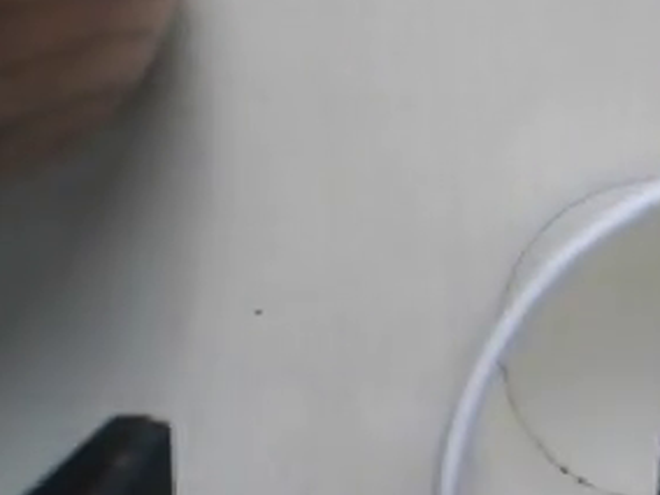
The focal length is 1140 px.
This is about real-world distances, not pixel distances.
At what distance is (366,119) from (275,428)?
0.053 m

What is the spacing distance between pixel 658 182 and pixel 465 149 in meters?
0.031

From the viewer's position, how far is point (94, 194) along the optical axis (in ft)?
0.631

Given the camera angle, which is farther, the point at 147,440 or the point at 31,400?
the point at 31,400

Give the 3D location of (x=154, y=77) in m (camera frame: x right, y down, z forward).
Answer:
(-0.029, -0.028, 0.189)

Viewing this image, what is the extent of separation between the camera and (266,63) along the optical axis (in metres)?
0.187

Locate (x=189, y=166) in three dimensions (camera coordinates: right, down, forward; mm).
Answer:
(-23, -13, 190)

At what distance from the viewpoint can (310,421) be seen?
0.193 metres

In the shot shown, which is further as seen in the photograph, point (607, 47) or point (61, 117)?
point (607, 47)

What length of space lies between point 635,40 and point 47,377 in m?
0.111

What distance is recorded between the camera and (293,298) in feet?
0.626

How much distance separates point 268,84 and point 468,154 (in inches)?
1.36

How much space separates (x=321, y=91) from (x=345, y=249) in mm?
26

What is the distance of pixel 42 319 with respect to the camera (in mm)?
195

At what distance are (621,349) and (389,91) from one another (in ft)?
0.187

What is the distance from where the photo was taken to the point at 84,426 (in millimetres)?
196

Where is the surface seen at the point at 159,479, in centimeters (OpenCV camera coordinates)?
(-1.6, 2.2, 11.1)

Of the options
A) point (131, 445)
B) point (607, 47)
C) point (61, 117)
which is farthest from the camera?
point (607, 47)

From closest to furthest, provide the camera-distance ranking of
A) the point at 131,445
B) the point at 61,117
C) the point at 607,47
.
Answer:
the point at 131,445 < the point at 61,117 < the point at 607,47

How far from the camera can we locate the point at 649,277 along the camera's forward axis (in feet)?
0.604

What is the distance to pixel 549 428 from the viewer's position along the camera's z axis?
0.188 meters

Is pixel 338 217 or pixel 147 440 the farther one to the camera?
pixel 338 217

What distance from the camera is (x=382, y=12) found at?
0.607 ft
